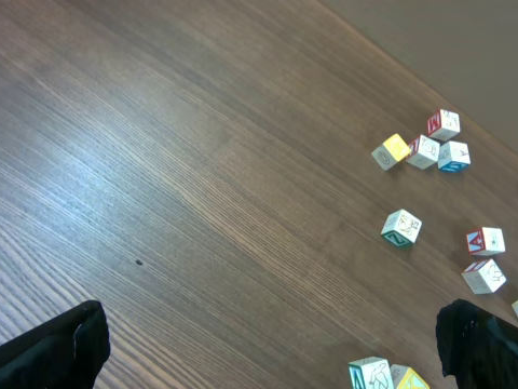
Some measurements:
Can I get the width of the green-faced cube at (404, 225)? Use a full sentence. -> The green-faced cube at (404, 225) is roughly 3.8 cm across.
